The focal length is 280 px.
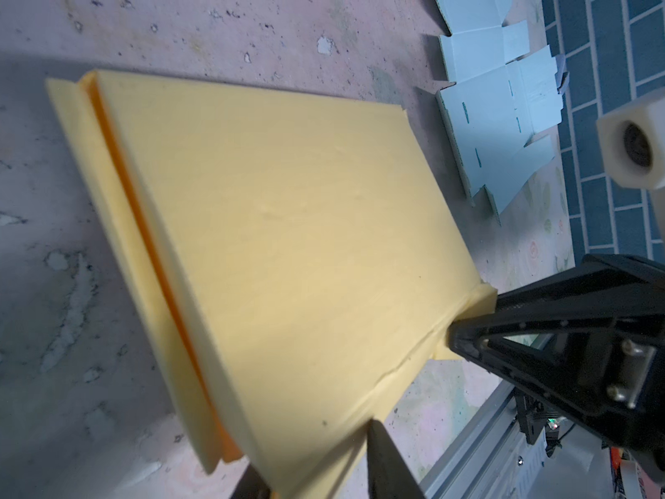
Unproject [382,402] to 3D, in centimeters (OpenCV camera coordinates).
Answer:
(1.7, 4.9, 9.2)

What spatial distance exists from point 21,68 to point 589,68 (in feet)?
2.594

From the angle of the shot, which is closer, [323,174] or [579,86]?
[323,174]

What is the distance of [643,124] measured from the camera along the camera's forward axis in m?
0.120

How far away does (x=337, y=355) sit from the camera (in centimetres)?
8.3

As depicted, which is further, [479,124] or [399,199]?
[479,124]

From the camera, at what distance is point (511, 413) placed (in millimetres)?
327

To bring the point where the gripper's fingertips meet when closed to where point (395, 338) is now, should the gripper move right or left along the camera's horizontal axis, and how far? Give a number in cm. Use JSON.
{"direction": "right", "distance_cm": 2.6}

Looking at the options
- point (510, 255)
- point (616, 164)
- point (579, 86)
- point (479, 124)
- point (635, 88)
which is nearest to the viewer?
point (616, 164)

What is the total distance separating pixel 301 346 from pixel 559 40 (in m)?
0.792

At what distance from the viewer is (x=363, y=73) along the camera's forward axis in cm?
21.8

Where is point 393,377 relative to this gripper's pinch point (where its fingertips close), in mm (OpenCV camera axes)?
(25, -17, 5)

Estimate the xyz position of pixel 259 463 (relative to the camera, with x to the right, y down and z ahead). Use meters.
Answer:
(-0.018, 0.048, 0.063)

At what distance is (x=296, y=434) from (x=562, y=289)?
5.90 inches

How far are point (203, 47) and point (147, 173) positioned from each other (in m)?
0.104

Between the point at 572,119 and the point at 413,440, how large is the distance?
67.4cm

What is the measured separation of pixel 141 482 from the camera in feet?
0.344

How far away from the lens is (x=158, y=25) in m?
0.132

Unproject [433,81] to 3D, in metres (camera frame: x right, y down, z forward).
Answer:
(0.094, -0.147, 0.280)

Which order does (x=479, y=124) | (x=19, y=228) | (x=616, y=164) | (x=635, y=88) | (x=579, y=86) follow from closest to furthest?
(x=19, y=228) < (x=616, y=164) < (x=479, y=124) < (x=635, y=88) < (x=579, y=86)

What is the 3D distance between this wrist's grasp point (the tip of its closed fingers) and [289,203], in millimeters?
73

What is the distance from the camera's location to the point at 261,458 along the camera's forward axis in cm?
6.3

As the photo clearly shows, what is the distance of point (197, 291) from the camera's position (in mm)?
69

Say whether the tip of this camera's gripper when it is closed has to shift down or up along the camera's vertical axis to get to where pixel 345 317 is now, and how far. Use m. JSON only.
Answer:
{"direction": "up", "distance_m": 0.037}

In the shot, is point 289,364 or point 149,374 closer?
point 289,364

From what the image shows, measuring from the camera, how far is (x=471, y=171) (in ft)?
1.012

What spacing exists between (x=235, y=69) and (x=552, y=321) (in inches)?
7.61
